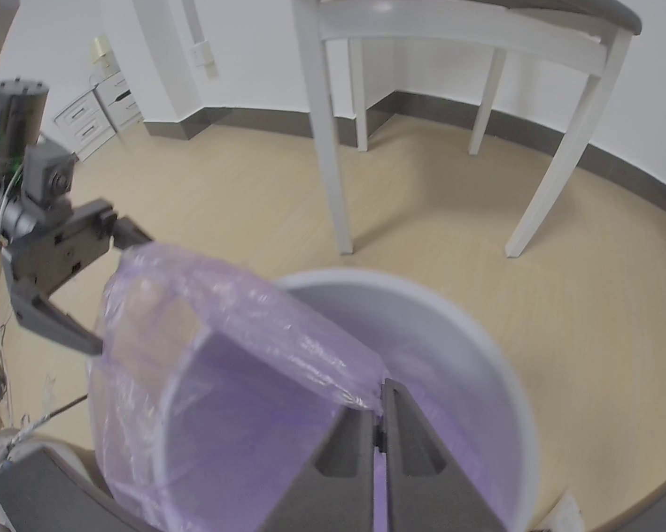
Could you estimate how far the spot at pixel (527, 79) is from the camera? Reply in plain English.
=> From the lens, the spot at pixel (527, 79) is about 0.442 meters away.
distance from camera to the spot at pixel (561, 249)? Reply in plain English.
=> The camera sees the spot at pixel (561, 249) at a depth of 0.382 meters.
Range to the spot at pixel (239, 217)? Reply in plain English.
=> From the lens, the spot at pixel (239, 217) is about 0.591 meters away.
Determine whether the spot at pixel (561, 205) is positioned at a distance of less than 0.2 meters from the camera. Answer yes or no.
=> No
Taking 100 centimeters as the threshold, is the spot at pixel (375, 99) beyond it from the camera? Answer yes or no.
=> No
